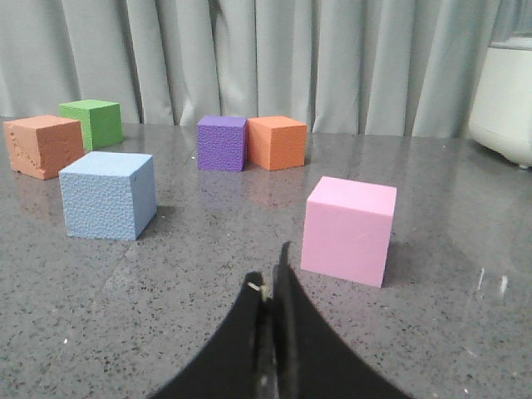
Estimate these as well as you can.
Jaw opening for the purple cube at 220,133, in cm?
6 centimeters

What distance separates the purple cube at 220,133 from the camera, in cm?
53 centimeters

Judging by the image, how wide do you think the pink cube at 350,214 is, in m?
0.06 meters

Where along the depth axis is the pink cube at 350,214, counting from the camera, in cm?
29 centimeters

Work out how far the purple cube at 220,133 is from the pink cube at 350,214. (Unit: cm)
27 centimeters

